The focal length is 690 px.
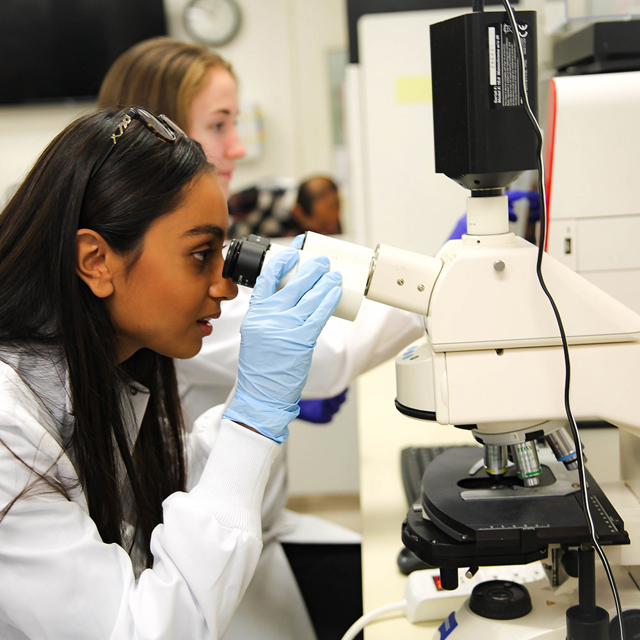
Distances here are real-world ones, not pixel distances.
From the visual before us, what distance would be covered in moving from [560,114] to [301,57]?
12.8 feet

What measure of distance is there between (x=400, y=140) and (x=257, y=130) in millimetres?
2814

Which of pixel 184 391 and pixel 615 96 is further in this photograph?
pixel 184 391

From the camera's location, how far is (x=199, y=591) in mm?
717

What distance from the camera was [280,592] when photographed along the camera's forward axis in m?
1.18

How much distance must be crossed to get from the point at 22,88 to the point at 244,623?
4.06 m

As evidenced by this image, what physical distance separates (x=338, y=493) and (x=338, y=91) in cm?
290

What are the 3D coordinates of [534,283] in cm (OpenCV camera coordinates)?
(22, -4, 71)

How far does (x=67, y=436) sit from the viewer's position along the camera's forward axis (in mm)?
831

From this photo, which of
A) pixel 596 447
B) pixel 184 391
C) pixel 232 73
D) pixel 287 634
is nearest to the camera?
pixel 596 447

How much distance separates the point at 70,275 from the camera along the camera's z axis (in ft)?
2.70

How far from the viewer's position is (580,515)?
2.49 feet

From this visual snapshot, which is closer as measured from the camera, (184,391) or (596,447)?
(596,447)

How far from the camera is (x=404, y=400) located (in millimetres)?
786

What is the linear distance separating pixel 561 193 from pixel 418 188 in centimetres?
99

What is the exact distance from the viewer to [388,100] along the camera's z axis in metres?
1.93

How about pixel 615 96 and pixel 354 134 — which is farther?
pixel 354 134

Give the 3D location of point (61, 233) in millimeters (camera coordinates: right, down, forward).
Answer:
(-305, -102, 817)

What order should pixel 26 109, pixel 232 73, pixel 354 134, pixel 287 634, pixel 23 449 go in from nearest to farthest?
pixel 23 449 → pixel 287 634 → pixel 232 73 → pixel 354 134 → pixel 26 109

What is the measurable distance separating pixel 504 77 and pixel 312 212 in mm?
3248

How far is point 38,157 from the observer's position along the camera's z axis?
88 centimetres

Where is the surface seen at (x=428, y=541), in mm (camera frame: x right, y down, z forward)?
(119, 243, 761)

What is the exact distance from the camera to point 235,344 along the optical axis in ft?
4.23
